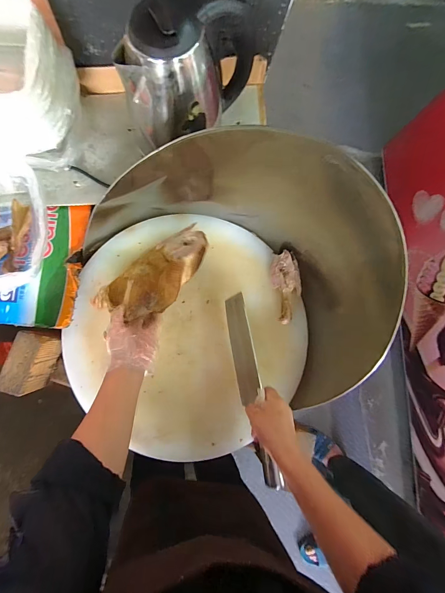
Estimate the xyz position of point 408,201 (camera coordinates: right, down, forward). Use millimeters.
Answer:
(774, -402, 1356)

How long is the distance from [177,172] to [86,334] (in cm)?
36.1

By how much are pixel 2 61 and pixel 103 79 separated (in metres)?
0.184

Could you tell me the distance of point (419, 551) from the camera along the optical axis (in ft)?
2.390

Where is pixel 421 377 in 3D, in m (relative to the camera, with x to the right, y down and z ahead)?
(0.800, 0.332, 1.310)

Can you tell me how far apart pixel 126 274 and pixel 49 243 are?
0.515 ft

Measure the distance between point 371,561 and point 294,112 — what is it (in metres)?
1.880

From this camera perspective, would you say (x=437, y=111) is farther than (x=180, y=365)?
Yes

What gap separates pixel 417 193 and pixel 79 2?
1.332 meters

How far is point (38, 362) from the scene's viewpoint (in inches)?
19.08

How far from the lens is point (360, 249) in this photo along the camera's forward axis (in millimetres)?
591

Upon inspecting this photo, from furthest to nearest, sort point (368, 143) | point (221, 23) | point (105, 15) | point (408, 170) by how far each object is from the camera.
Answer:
1. point (368, 143)
2. point (408, 170)
3. point (105, 15)
4. point (221, 23)

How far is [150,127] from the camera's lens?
46.0 centimetres

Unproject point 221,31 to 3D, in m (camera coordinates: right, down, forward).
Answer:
(-0.003, -0.344, 0.389)

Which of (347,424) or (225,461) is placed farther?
(347,424)

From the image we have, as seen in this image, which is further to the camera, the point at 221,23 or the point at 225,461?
the point at 225,461

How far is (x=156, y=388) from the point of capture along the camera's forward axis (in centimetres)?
56.5

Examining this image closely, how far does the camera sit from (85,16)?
0.457m

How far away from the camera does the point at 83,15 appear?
17.97 inches

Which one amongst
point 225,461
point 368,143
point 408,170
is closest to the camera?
point 225,461

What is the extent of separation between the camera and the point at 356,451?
1409 millimetres

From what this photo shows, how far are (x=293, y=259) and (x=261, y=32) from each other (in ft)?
1.321

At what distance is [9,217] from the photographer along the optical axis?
0.526 meters
